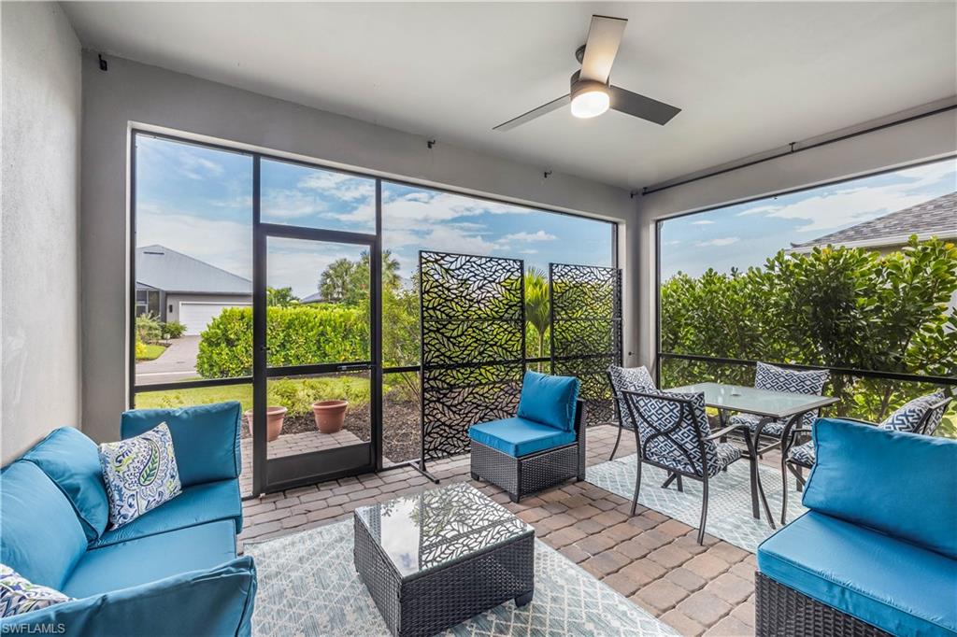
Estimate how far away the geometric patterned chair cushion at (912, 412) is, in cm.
225.6
